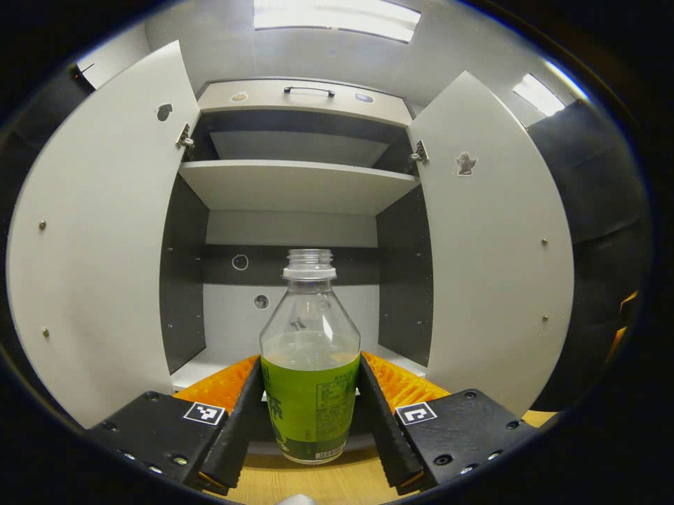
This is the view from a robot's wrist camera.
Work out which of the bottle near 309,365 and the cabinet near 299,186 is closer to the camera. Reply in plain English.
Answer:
Looking at the bottle near 309,365 and the cabinet near 299,186, the camera sits closer to the bottle.
